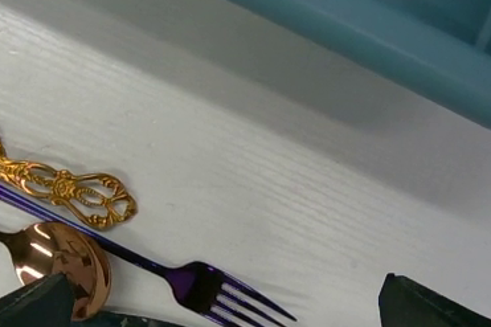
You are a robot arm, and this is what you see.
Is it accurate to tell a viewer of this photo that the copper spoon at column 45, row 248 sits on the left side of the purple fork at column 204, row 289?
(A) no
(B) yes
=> B
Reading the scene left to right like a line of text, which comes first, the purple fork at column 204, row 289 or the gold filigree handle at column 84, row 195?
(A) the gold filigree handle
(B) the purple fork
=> A
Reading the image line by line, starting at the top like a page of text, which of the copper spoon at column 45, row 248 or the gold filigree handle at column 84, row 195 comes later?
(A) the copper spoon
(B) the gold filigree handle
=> A
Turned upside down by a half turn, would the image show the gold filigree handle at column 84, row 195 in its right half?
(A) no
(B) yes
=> B
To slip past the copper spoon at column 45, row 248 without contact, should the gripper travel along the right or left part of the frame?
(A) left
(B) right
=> B
